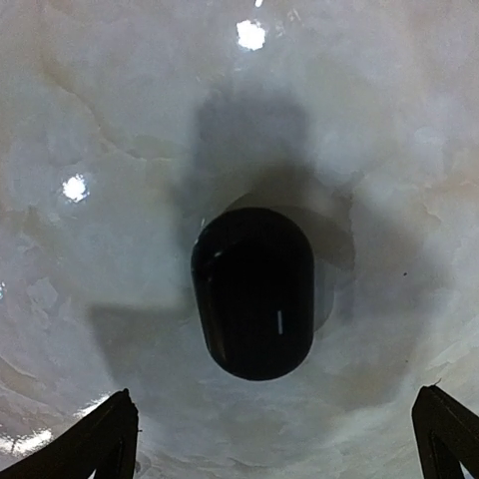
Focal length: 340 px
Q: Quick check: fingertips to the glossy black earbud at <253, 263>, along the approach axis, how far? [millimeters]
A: Approximately 26 mm.
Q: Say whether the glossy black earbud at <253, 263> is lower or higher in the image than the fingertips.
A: Higher.
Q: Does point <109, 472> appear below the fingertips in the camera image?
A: Yes.
